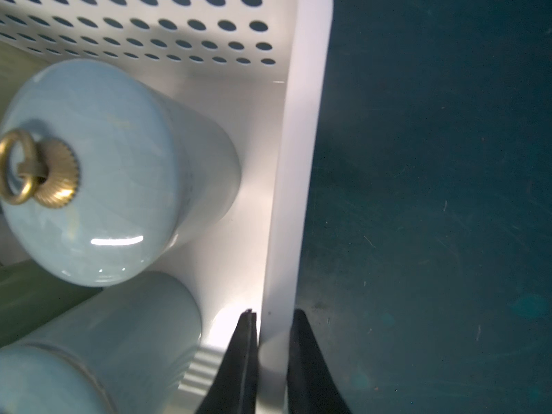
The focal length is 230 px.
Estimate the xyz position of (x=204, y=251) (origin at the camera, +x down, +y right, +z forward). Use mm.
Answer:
(30, -53, 168)

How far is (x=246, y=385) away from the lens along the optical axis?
0.210 feet

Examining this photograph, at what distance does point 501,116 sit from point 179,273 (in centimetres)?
23.3

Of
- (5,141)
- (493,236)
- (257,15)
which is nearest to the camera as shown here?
(5,141)

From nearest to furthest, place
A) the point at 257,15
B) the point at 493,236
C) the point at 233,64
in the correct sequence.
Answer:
the point at 257,15
the point at 233,64
the point at 493,236

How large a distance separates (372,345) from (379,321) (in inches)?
0.67

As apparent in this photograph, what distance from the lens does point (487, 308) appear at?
162 mm

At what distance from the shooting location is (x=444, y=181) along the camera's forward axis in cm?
15.5

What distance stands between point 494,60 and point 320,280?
6.54 inches

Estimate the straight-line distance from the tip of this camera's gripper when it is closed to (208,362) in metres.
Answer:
0.11

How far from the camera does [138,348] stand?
115mm

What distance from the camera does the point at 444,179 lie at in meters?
0.15

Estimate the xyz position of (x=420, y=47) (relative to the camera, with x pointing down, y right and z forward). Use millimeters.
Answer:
(-93, 90, 148)

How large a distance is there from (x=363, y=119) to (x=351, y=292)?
0.11 metres

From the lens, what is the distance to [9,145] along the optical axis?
0.225 ft

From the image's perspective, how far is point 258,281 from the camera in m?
0.17

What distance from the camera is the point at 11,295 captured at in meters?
0.13

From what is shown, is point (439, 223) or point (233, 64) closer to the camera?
point (233, 64)

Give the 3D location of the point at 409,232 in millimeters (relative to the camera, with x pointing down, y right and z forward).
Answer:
(15, 87, 160)

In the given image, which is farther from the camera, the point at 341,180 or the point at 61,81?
the point at 341,180

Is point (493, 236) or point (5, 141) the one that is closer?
point (5, 141)

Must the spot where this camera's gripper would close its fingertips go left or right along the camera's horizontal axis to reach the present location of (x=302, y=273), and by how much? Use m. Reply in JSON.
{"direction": "right", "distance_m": 0.024}

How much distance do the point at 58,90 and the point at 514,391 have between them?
28.7 centimetres

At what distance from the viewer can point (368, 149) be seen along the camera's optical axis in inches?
6.15

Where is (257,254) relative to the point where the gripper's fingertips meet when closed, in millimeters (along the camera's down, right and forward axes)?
(-16, -8, 71)

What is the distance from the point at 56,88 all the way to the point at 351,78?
0.15 meters

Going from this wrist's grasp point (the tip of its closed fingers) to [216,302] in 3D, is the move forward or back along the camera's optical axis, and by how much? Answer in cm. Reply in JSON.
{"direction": "forward", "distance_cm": 7.6}
